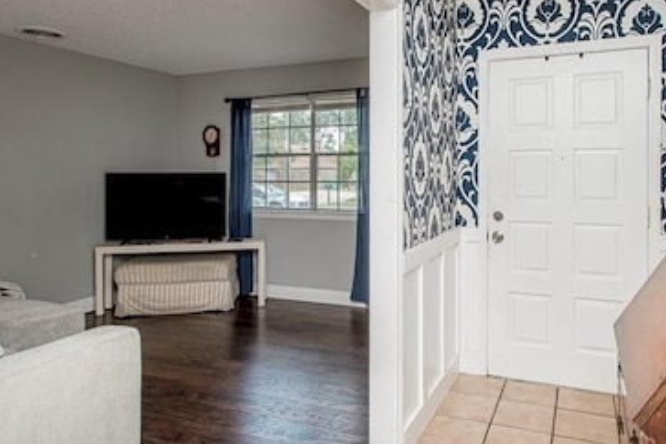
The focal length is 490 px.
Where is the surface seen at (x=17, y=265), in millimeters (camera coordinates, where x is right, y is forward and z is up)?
(-2612, 4475, -333)

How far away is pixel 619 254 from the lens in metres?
2.76

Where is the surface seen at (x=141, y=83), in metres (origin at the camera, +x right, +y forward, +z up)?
(-2.01, 5.35, 1.51)

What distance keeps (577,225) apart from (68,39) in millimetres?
4241

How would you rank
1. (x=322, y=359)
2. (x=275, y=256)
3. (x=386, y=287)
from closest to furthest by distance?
(x=386, y=287)
(x=322, y=359)
(x=275, y=256)

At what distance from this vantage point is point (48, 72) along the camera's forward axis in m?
4.51

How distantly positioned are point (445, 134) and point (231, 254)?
9.43ft

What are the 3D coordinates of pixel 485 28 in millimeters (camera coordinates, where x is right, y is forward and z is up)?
(982, 2965, 1242)

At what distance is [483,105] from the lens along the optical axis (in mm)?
3007

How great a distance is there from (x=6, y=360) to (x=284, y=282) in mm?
3470

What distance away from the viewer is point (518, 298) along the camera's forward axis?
10.1 ft

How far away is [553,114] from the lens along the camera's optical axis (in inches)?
112

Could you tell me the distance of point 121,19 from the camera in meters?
3.65

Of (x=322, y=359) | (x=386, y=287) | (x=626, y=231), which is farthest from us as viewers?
(x=322, y=359)

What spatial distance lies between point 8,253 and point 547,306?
4.22 m

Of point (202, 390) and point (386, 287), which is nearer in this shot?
point (386, 287)

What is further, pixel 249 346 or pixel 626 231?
pixel 249 346

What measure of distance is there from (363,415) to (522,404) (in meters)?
0.89

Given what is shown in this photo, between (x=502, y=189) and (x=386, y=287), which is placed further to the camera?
(x=502, y=189)

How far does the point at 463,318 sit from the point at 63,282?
365cm

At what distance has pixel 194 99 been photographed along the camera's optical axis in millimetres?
5645

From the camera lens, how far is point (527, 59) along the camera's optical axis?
9.39ft

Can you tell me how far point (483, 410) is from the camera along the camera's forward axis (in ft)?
9.01
